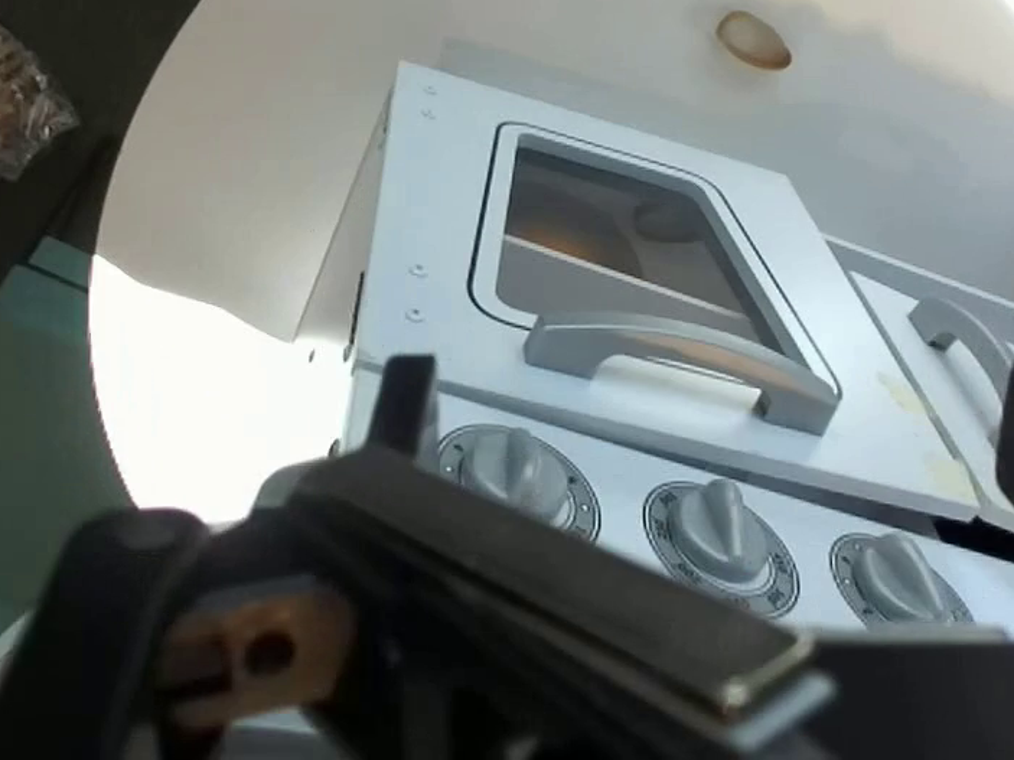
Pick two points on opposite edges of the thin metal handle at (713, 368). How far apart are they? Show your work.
Real span ≈ 12.5 cm
Opposite edges: (534, 325), (838, 399)
Apparent span = √((838 − 534)² + (399 − 325)²) = 313 px
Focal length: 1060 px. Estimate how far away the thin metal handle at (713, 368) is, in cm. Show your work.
Distance from the camera = focal length × real span ÷ apparent span = 1060 × 12.5 ÷ 313 = 42.3 cm
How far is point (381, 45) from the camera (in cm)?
67.0
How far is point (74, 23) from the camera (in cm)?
135.8
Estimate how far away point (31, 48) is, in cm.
137.2
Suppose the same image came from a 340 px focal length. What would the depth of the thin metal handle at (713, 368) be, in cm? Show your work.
Distance from the camera = focal length × real span ÷ apparent span = 340 × 12.5 ÷ 313 = 13.6 cm
